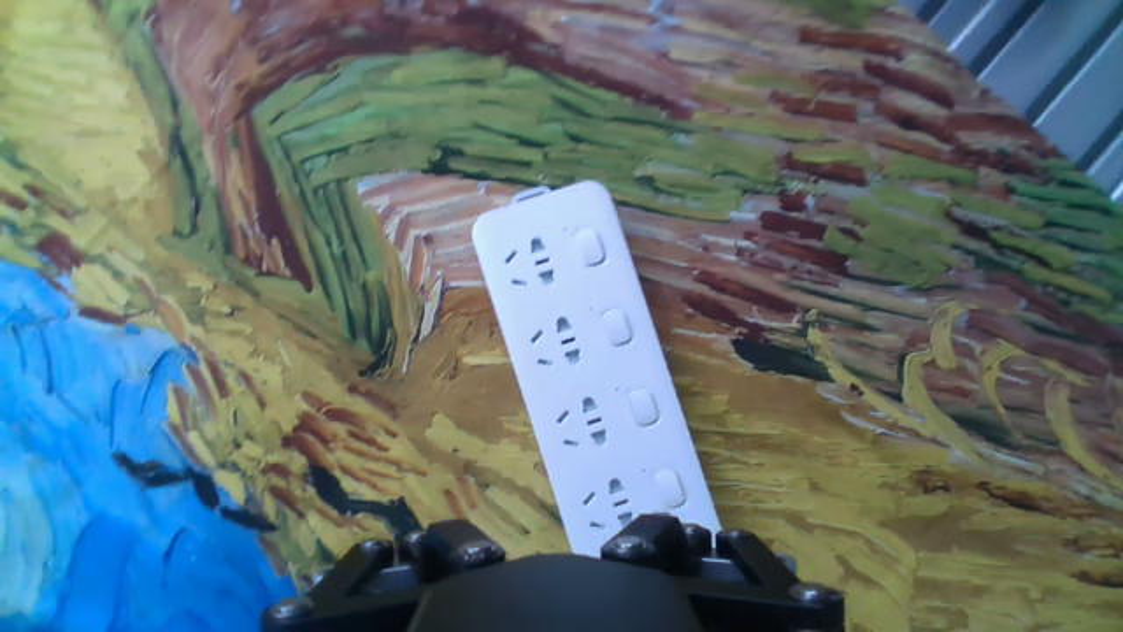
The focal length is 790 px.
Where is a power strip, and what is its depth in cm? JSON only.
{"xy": [551, 246], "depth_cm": 38.8}
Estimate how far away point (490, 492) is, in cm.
40.8
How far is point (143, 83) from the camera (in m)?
0.42
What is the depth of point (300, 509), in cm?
40.5
